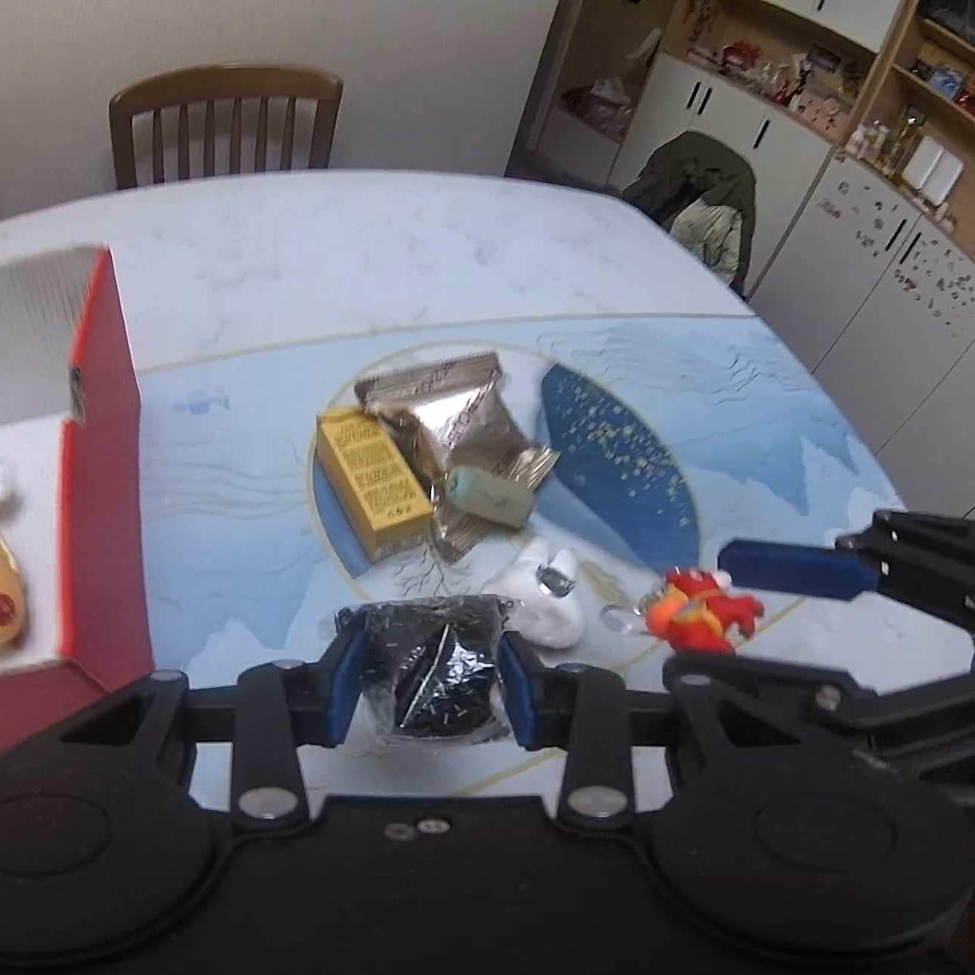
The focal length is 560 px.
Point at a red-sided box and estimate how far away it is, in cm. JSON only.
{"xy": [103, 481], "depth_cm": 18.5}
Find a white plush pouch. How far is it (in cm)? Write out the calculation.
Pixel: (545, 601)
Endpoints: (512, 562), (583, 634)
Apparent size = √((583 - 512)² + (634 - 562)²) = 101 px
Actual size ≈ 4.8 cm
Distance = focal length × actual size / apparent size = 560 × 4.8 / 101 = 26.6 cm
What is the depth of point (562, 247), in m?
0.51
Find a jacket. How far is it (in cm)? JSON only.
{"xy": [699, 188], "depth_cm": 124.2}
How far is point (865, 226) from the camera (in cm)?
129.4
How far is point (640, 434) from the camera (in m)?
0.37
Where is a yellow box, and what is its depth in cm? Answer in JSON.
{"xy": [373, 481], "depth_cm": 25.7}
